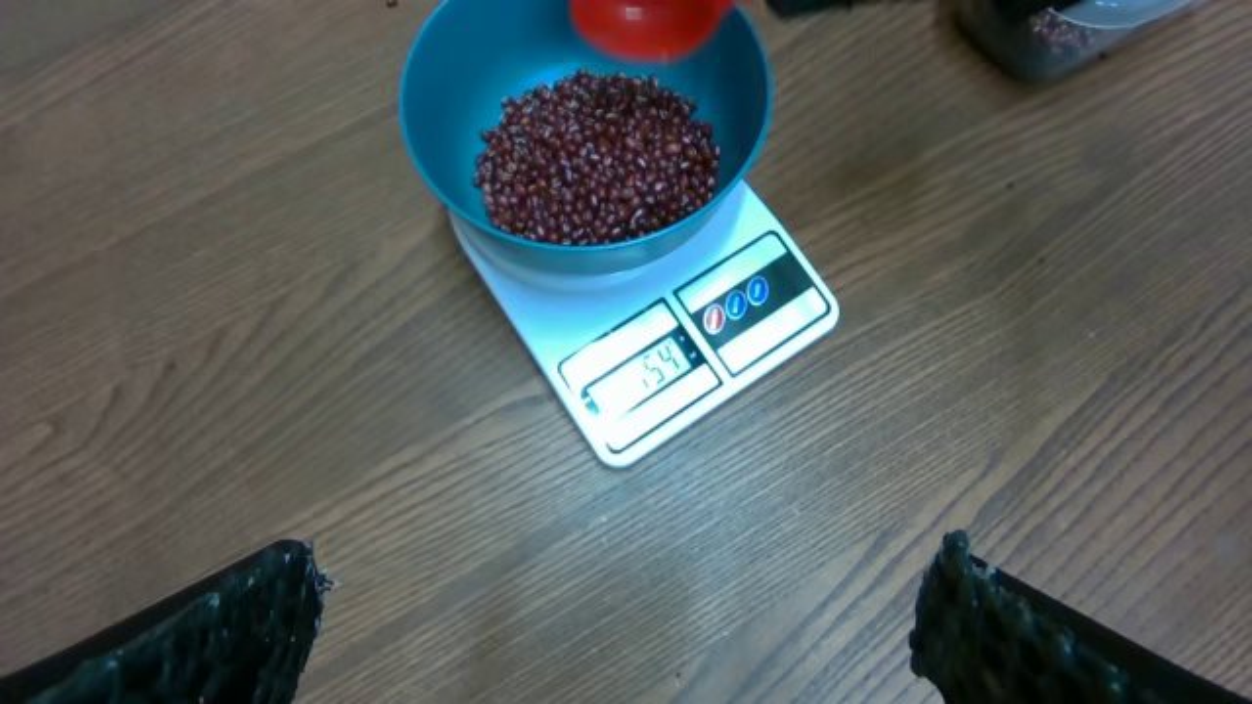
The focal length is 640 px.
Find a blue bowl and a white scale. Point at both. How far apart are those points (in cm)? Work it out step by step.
Blue bowl: at (497, 47), depth ~ 32.6 cm
White scale: at (650, 339), depth ~ 33.3 cm
Difference across the image ~ 16.9 cm
Depth difference = 33.3 - 32.6 = 0.7 cm
Distance = sqrt(difference across the image**2 + depth difference**2) = sqrt(16.9**2 + 0.7**2) = 16.9 cm
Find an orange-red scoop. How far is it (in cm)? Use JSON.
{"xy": [646, 30], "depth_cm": 31.6}
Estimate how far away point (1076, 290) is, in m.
0.359
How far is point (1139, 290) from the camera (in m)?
0.358
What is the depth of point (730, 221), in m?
0.351
